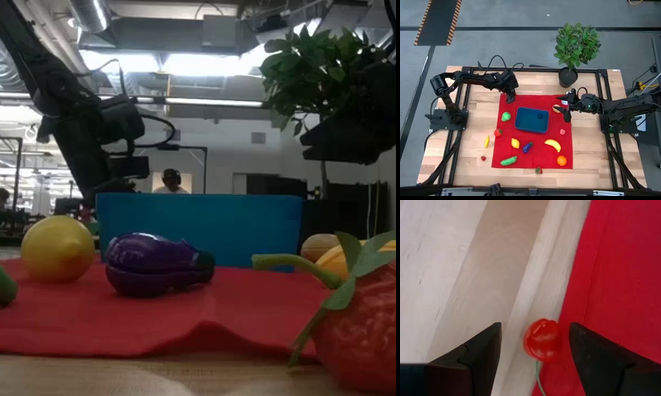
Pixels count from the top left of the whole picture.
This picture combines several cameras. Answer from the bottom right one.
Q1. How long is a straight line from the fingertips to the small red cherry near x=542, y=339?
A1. The gap is 7 millimetres.

